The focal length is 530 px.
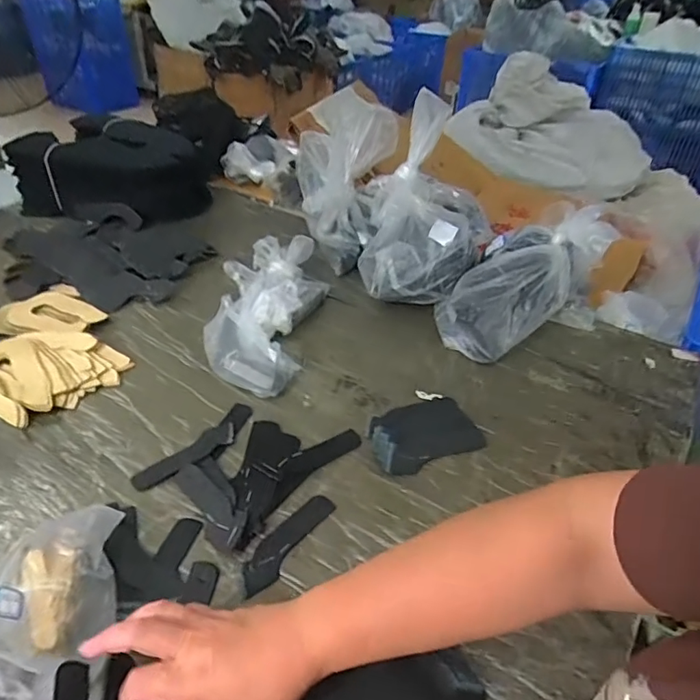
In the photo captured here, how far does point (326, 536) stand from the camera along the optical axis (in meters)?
0.513

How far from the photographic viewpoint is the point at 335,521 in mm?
528

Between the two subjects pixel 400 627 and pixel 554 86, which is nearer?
pixel 400 627

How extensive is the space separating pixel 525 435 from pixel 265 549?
12.68 inches

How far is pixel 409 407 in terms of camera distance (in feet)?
2.121

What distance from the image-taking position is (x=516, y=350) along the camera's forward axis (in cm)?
73.6

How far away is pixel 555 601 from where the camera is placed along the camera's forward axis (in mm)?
350

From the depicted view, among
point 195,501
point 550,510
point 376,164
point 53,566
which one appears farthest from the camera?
point 376,164

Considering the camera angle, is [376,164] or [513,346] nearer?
[513,346]

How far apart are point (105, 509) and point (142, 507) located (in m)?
0.052

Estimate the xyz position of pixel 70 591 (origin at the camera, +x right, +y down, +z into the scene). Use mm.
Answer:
(-228, 196, 428)

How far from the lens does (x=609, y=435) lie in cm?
62.0

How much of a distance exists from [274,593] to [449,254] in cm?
49.8

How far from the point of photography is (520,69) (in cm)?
131.1

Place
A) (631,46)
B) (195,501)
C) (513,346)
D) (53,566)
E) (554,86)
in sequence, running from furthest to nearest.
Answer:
1. (631,46)
2. (554,86)
3. (513,346)
4. (195,501)
5. (53,566)

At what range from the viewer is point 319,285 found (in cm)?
82.4

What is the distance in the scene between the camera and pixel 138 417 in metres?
0.635

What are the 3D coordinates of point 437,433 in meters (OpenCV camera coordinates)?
(0.101, 0.097, 0.609)

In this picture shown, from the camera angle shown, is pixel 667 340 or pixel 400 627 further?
pixel 667 340

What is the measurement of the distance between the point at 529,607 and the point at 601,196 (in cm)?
118.4

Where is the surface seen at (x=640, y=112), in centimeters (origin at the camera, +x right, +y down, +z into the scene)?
(126.2, -103.3, 228.9)

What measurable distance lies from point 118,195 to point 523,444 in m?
0.823

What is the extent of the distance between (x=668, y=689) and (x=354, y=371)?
0.489 m
